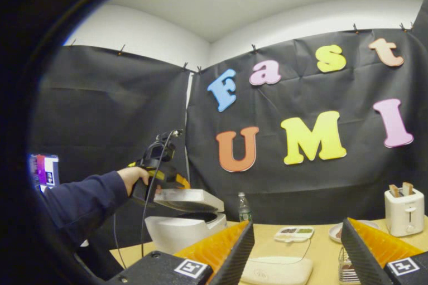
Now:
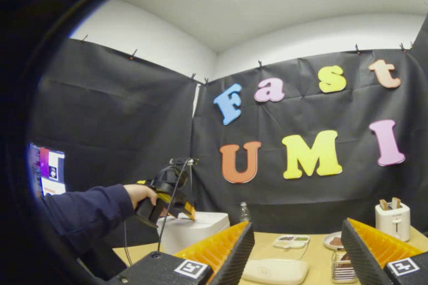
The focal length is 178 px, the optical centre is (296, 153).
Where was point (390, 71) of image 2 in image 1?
[392, 49]
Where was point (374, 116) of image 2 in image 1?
[378, 96]
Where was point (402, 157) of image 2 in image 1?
[410, 137]
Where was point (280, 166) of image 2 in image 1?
[280, 151]
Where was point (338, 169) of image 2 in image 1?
[342, 152]
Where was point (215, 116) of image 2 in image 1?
[210, 103]
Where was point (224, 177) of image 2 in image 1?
[222, 166]
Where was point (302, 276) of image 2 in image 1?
[304, 278]
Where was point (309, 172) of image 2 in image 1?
[311, 156]
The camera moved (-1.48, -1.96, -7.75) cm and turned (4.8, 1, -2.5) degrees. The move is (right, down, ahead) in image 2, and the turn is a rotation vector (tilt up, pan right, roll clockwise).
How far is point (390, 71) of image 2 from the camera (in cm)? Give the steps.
Same point in image 1: (392, 49)
Lens distortion: too large to triangulate
Depth by eye ~ 109.2 cm
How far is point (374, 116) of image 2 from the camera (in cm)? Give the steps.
Same point in image 1: (378, 96)
Lens distortion: too large to triangulate
Depth by eye ~ 103.9 cm
